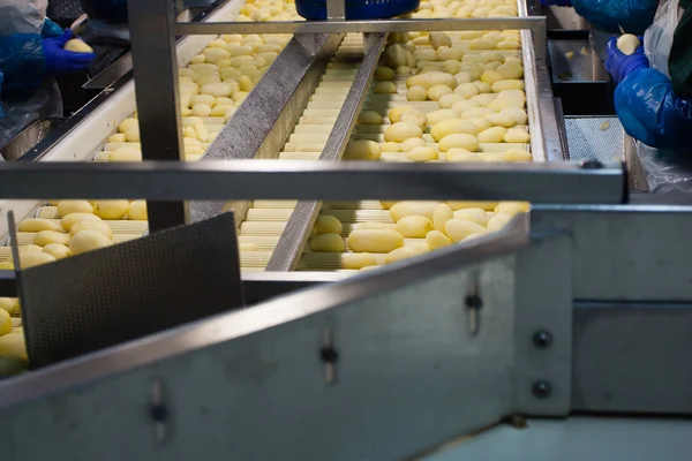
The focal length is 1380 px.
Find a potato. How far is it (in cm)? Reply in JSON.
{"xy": [375, 240], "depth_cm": 264.1}
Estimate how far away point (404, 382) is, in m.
1.757
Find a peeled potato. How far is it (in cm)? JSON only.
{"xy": [38, 225], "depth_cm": 271.8}
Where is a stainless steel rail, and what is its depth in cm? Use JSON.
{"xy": [329, 153], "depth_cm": 273.9}
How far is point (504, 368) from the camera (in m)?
1.791
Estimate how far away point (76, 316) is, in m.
1.744
